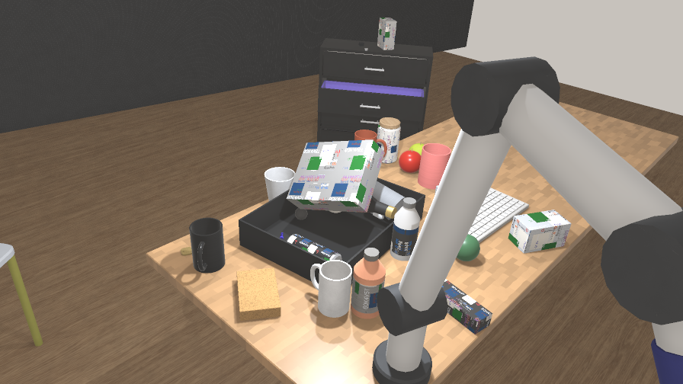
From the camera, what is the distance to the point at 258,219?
1312 millimetres

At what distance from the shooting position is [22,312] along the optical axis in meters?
2.17

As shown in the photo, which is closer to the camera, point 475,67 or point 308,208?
point 475,67

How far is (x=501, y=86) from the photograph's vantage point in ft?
1.82

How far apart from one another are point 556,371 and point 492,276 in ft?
3.55

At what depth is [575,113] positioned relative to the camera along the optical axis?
222.1 cm

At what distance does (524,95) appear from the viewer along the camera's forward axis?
0.56 metres

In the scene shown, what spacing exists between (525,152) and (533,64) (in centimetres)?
11.3

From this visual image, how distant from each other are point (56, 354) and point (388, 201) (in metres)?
1.49

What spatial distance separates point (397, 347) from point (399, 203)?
57.8 centimetres

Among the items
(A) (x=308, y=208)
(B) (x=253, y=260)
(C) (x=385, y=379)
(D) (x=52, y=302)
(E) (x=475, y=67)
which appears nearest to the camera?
(E) (x=475, y=67)

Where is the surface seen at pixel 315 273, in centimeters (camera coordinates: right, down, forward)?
(-5.9, 18.1, 116.7)

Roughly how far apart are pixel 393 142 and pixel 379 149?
391 mm

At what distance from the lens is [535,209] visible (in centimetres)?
151.6

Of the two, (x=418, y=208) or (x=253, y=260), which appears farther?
(x=418, y=208)

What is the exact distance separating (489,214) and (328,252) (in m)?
0.52

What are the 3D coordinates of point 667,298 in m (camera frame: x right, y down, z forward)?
(0.253, 0.083, 0.405)

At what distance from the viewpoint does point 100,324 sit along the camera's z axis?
7.031ft

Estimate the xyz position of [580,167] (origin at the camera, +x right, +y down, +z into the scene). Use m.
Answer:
(0.223, -0.023, 0.487)

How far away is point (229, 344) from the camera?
2089 mm

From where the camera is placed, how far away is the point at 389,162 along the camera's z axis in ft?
5.61

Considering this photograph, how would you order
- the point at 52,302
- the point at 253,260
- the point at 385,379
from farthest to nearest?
1. the point at 52,302
2. the point at 253,260
3. the point at 385,379
